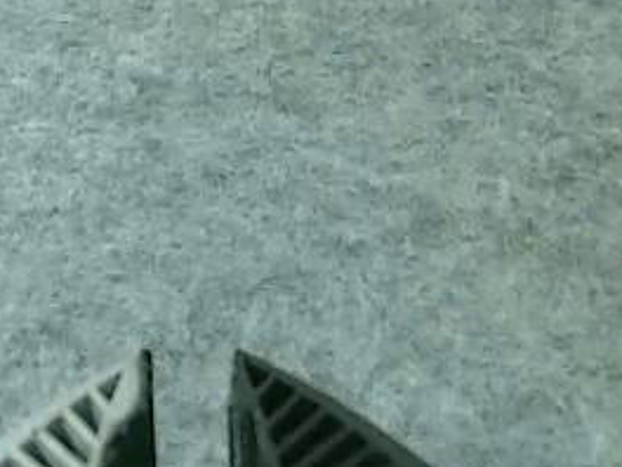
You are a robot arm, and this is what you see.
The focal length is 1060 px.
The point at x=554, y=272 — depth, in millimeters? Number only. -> 222
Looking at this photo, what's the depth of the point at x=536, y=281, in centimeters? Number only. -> 22.0
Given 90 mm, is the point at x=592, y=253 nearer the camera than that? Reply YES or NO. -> NO
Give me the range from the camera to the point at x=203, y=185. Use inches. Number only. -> 9.2
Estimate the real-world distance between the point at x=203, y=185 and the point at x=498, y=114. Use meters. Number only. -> 0.070
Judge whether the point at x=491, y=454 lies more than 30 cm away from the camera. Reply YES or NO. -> NO
